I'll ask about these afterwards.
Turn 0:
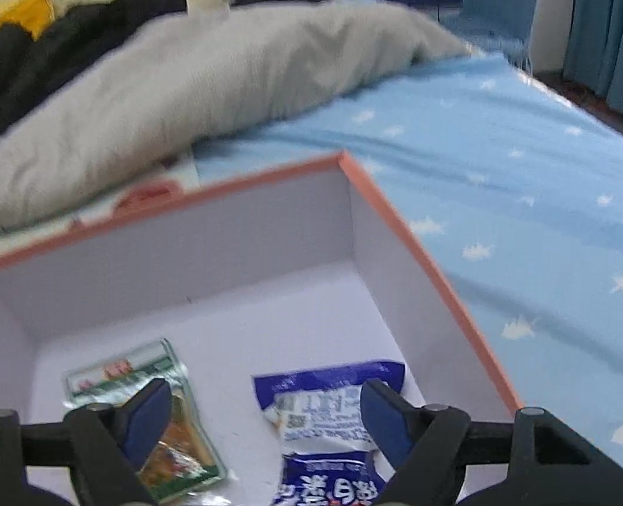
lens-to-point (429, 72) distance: 71.2 cm
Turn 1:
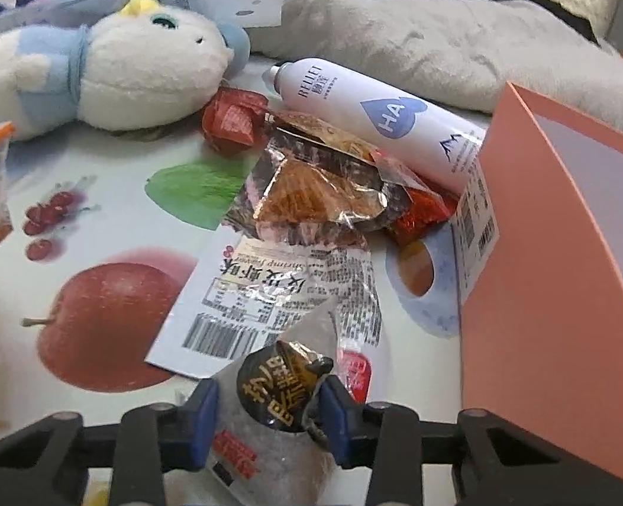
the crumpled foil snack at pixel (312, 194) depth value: 27.1 cm
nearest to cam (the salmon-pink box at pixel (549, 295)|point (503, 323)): the salmon-pink box at pixel (549, 295)
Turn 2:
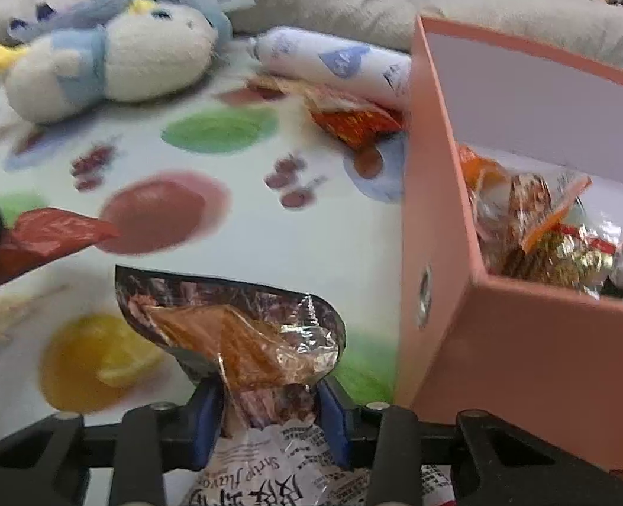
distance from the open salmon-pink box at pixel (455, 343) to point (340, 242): 17.3 cm
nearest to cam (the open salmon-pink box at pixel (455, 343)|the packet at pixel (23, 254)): the open salmon-pink box
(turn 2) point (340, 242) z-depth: 29.2 cm
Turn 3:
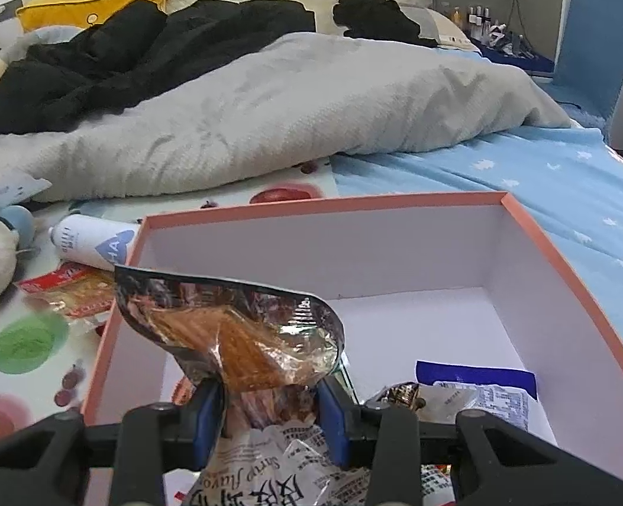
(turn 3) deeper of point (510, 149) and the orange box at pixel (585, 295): point (510, 149)
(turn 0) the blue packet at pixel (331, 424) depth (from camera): 27.3 cm
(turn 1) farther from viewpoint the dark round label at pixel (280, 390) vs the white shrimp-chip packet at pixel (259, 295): the white shrimp-chip packet
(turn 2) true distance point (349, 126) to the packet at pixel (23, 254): 28.0 cm
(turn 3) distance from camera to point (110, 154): 56.1 cm
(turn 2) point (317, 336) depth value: 15.0 cm
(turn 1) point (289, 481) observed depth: 12.6 cm
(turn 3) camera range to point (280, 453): 12.3 cm
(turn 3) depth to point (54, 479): 5.6 cm
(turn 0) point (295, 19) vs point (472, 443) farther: point (295, 19)
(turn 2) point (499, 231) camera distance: 24.7 cm
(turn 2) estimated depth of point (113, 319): 23.4 cm
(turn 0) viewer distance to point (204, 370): 34.6 cm
